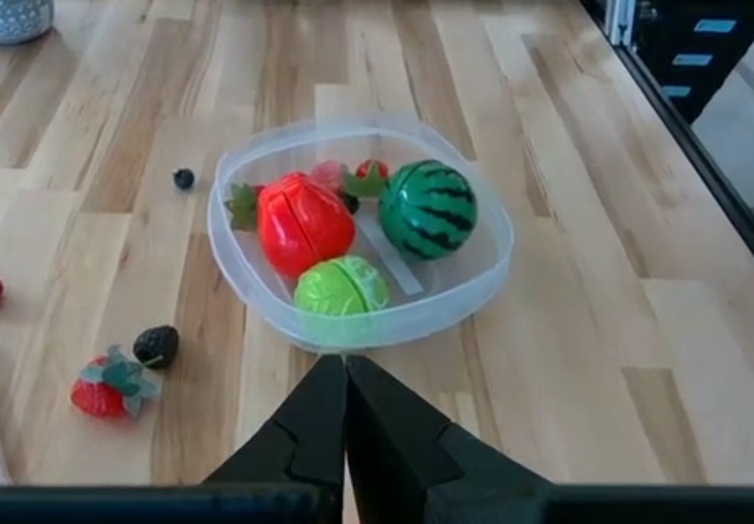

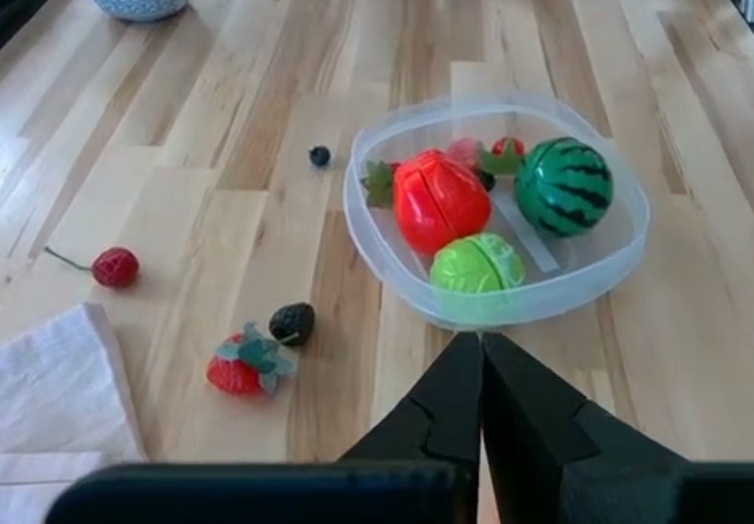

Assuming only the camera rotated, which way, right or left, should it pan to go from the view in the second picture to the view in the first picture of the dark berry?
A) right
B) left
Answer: A
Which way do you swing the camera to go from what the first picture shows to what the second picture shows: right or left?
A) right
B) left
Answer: B
